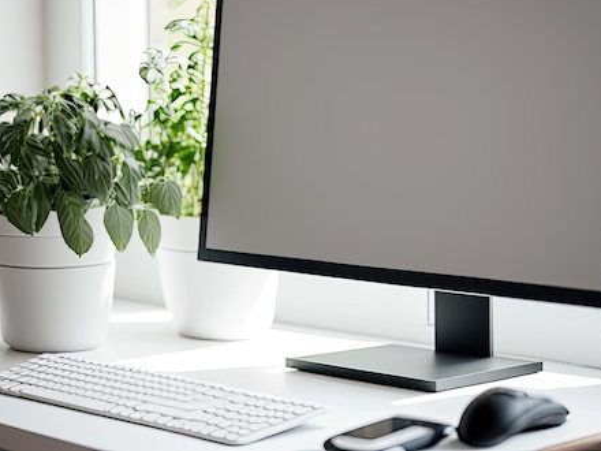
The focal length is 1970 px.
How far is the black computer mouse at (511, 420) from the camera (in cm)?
183.5
